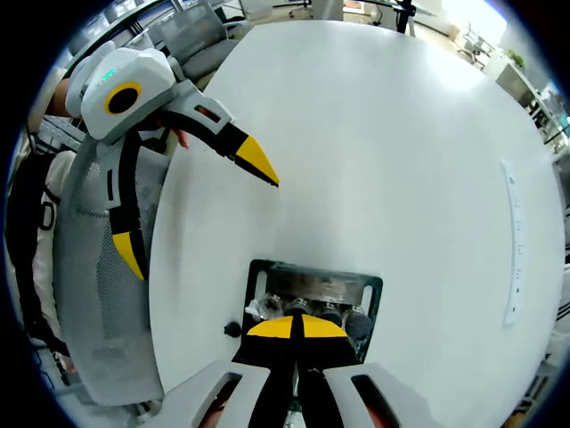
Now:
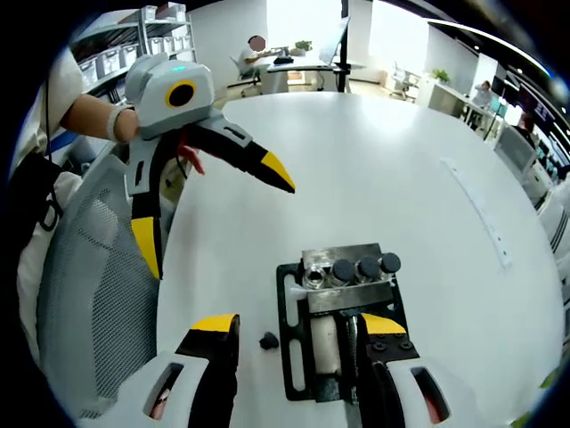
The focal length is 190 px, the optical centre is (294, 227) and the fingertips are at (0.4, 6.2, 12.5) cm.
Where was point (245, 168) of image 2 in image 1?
[223, 153]
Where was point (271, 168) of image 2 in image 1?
[247, 160]
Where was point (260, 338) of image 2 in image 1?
[225, 325]
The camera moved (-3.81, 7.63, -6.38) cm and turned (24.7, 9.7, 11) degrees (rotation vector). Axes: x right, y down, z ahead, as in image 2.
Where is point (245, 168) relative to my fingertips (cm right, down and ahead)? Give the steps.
In image 1: (223, 153)
Lens distortion: small
Corrected for the turn = (223, 153) rotated by (-24.7, -9.7, -11) degrees = (183, 254)
Shift in y = 254 - 168 = 86 px
Pixels from centre = 254 - 227 = 27 px
Depth = (focal length × move down - pixels from centre × move ahead) / shift = (190 × 7.63 - 27 × (-6.38)) / 86 = (1449.7 - (-172.26)) / 86 = 1621.96 / 86 = 18.9 cm
Right of the camera ≈ -5.2 cm
Down from the camera ≈ -6.3 cm
From the fingertips = (right, down, depth) - fingertips = (-5.2, -6.3, 18.9) - (0.4, 6.2, 12.5) = (-5.6, -12.5, 6.4) cm
Between the fingers? no
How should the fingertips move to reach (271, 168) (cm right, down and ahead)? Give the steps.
In image 1: (247, 160)
Lens distortion: small
Corrected for the turn = (247, 160) rotated by (-24.7, -9.7, -11) degrees = (209, 256)
Shift in y = 256 - 168 = 88 px
Pixels from centre = 256 - 227 = 29 px
Depth = (focal length × move down - pixels from centre × move ahead) / shift = (190 × 7.63 - 29 × (-6.38)) / 88 = (1449.7 - (-185.02)) / 88 = 1634.72 / 88 = 18.6 cm
Right of the camera ≈ -2.4 cm
Down from the camera ≈ -6.1 cm
From the fingertips = (right, down, depth) - fingertips = (-2.4, -6.1, 18.6) - (0.4, 6.2, 12.5) = (-2.8, -12.3, 6.1) cm
Between the fingers? no
